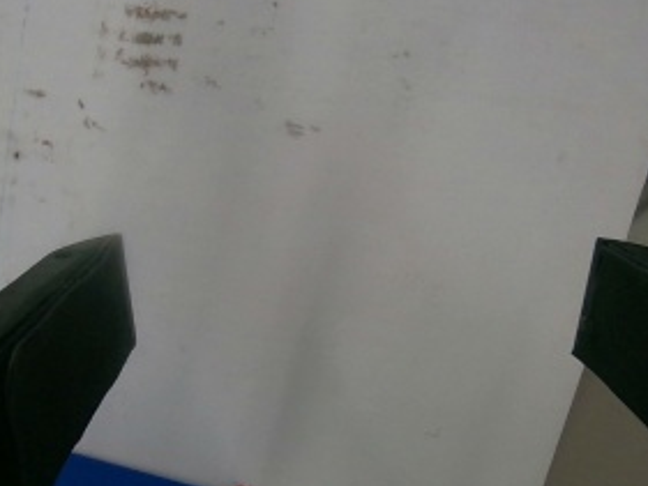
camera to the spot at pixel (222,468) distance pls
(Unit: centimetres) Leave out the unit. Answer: 25.6
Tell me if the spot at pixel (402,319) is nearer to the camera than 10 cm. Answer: No
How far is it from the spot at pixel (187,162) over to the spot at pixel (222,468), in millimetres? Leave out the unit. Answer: 157
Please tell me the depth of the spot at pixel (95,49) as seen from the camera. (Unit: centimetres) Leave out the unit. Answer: 22.9
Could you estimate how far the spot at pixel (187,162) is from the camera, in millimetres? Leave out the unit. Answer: 236
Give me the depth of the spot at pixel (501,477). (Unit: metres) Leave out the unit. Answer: 0.254
